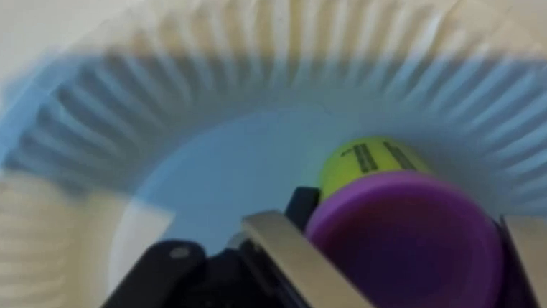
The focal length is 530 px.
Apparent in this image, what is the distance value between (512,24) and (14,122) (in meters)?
0.15

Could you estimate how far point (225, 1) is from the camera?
0.15 m

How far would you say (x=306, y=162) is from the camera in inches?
6.95

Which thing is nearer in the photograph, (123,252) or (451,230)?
(451,230)

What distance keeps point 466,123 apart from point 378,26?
4.5cm

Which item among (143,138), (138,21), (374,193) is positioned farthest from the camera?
(143,138)

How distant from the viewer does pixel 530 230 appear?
4.55 inches

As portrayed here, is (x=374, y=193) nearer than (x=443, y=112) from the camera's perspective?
Yes

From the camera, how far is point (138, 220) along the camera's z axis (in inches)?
7.19

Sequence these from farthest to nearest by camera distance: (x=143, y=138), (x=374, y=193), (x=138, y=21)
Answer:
1. (x=143, y=138)
2. (x=138, y=21)
3. (x=374, y=193)

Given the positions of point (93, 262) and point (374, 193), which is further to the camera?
point (93, 262)

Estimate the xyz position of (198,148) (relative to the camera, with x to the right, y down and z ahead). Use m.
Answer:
(-0.025, -0.002, 0.174)

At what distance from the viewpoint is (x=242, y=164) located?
0.18 meters

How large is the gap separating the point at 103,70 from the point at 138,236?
0.06m

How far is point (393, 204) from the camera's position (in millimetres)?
123

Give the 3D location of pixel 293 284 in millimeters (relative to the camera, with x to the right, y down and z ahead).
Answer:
(4, 24, 97)

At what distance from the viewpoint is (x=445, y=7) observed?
0.15 metres

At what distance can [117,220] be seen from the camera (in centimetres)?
18.2

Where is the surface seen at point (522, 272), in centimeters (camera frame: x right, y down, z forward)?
(4.8, 2.3, 10.1)

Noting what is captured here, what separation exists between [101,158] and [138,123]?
1.7 centimetres

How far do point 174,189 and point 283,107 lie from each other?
47 mm

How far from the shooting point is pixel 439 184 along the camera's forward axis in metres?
0.12

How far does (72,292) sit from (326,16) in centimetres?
12.9
